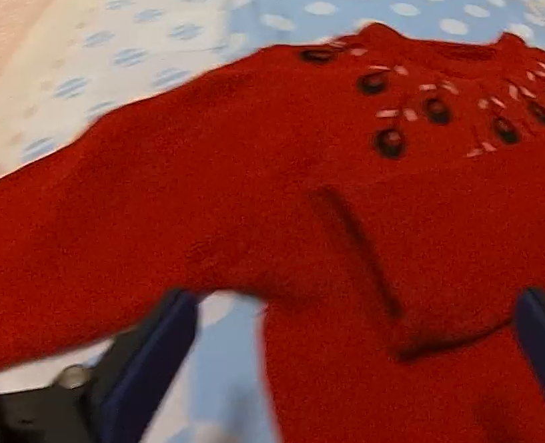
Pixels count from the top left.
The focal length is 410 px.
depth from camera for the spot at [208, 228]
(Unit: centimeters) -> 20.6
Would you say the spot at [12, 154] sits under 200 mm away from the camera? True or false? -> False.
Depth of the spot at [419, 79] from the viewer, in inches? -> 11.2
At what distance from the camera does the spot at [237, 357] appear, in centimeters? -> 17.3
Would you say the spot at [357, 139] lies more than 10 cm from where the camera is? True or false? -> True.
